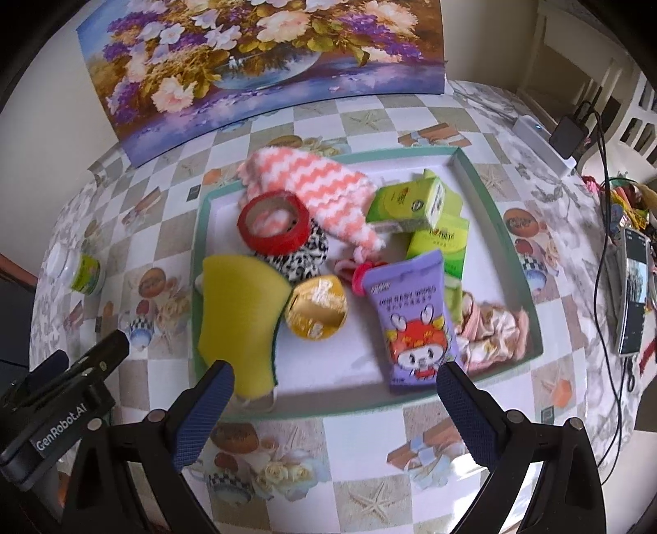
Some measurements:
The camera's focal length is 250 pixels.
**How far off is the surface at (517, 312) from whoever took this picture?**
Roughly 17.3cm from the viewpoint.

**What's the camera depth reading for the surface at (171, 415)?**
6.4cm or so.

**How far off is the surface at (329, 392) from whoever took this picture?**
That's 19.4cm.

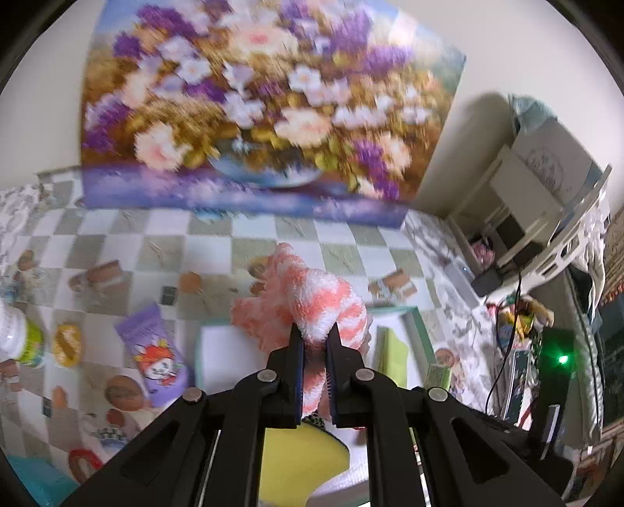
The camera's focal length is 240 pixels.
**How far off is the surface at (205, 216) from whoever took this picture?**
Roughly 33.0cm from the viewpoint.

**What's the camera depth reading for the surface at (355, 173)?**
35.7cm or so.

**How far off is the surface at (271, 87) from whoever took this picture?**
That's 24.3cm.

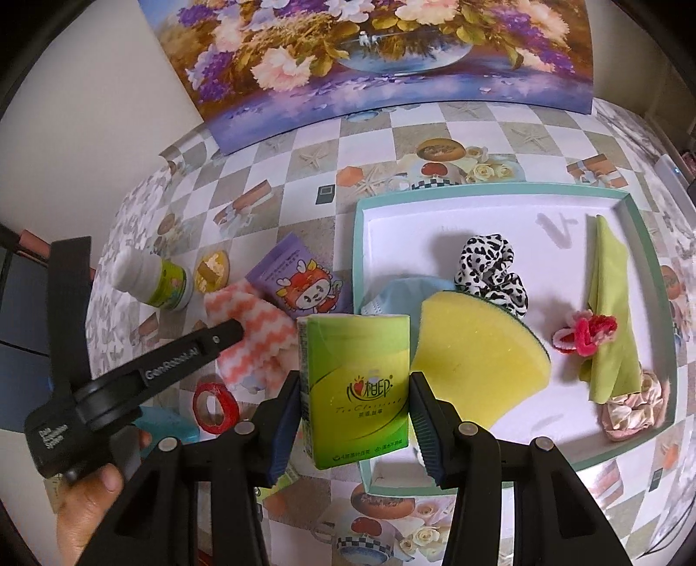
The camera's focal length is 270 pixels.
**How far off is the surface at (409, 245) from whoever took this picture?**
Roughly 22.1cm from the viewpoint.

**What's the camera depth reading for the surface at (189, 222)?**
33.6cm or so.

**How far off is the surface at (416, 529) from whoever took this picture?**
That's 15.9cm.

